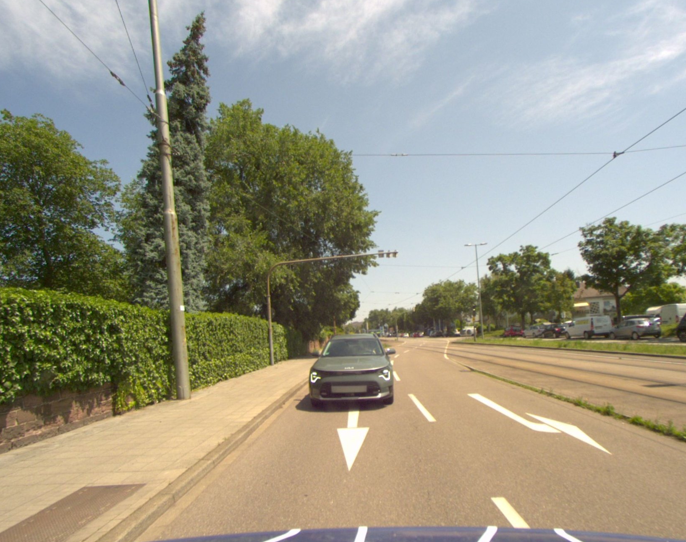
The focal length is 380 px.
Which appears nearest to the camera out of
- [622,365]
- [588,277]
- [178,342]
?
[178,342]

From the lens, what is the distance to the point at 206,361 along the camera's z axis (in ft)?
39.5

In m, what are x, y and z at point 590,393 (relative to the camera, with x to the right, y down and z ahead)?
(6.34, 3.10, 9.01)

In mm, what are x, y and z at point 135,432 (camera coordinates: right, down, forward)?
(-3730, 2929, 6730)

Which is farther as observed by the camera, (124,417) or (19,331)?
(124,417)

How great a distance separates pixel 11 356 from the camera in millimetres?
5403

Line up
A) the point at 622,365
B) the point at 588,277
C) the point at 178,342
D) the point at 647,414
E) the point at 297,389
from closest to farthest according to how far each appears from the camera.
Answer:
the point at 647,414 < the point at 178,342 < the point at 297,389 < the point at 622,365 < the point at 588,277

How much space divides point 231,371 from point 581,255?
3115cm

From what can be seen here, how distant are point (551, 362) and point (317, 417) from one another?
14535 mm

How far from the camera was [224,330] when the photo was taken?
13574mm

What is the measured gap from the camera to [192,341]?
11.1 m

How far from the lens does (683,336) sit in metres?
21.0

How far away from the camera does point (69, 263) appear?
1812 cm

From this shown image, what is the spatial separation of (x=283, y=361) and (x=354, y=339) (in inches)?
589

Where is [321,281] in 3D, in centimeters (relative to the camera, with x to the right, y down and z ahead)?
(-137, 89, 2693)

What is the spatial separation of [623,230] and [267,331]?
31294 mm

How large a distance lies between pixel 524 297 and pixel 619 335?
2539 centimetres

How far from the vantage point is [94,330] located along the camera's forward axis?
7013mm

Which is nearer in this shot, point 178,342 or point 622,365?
point 178,342

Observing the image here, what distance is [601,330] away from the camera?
29907 mm

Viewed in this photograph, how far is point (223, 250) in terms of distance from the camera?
71.7ft

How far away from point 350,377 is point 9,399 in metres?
5.19

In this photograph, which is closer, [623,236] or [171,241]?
[171,241]
